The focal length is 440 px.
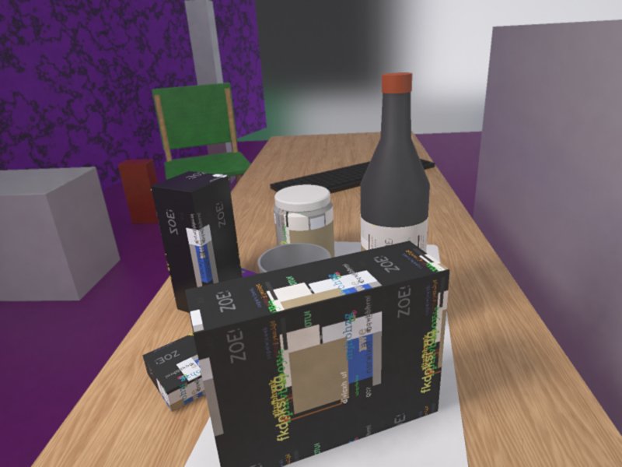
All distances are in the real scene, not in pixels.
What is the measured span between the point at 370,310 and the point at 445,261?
39.5 cm

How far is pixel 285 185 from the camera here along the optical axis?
41.78 inches

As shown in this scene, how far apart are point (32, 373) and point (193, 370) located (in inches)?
58.52

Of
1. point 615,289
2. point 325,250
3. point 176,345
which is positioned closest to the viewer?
point 176,345

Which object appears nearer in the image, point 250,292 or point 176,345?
point 250,292

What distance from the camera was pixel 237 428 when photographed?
1.139 feet

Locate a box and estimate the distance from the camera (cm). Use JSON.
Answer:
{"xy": [197, 231], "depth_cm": 53.6}

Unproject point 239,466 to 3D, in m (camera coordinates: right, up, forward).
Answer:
(-0.059, -0.194, 0.363)

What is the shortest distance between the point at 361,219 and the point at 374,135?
3.826ft

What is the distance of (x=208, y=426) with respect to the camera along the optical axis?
0.425m

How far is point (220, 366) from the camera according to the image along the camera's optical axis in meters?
0.319

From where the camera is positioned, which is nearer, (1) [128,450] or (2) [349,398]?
(2) [349,398]

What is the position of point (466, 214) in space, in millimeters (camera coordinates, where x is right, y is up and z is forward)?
(313, 38, 878)

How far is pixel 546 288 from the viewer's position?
112.6 cm

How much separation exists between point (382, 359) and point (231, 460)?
14.9 centimetres

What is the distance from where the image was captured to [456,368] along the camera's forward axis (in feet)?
1.584

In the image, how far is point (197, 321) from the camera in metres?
0.314

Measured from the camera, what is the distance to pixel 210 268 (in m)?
0.565
